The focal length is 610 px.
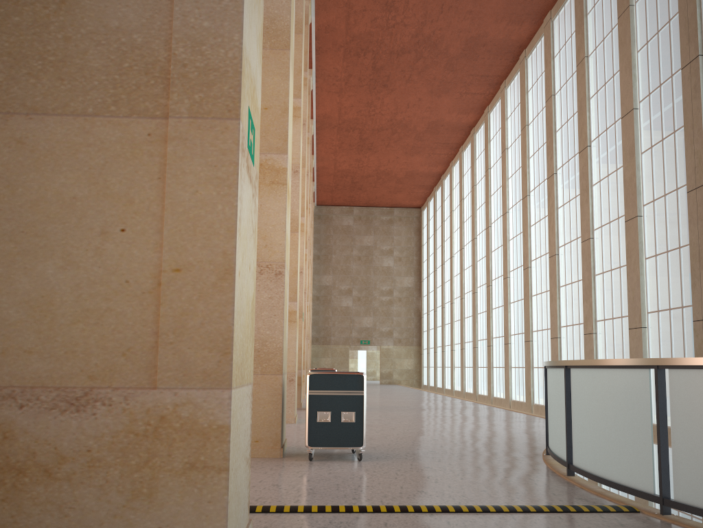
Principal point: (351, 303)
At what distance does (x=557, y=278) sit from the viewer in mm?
25516

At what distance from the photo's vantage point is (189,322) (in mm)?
4524

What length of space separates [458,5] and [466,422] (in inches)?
727

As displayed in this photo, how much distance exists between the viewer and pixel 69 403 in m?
4.42

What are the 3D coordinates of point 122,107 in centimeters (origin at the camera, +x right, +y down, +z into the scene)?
(-177, -151, 469)

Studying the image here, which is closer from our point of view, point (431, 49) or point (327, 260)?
point (431, 49)

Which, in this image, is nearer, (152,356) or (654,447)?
(152,356)

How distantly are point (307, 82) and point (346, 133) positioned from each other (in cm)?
1593

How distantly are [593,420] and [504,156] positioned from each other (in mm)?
26894

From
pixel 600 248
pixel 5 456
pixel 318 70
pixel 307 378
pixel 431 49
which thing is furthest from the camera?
pixel 318 70

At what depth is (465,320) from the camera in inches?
1647

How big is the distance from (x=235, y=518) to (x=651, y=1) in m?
20.5

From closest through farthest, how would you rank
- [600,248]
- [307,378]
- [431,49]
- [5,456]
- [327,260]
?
[5,456] < [307,378] < [600,248] < [431,49] < [327,260]

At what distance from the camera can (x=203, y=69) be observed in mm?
4728

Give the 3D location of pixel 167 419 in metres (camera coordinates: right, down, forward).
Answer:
(-1.34, 0.85, 4.44)

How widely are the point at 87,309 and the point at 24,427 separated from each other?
37.3 inches

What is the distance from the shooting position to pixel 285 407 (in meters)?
12.1

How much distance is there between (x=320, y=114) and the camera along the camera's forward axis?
125 feet

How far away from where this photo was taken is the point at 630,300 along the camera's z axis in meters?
19.4

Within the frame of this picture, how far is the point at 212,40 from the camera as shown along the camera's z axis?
4755mm

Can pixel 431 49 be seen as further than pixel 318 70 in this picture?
No

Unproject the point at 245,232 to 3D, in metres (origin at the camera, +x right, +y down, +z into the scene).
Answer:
(-0.90, -0.61, 5.13)

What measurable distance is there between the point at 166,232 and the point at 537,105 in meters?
27.3
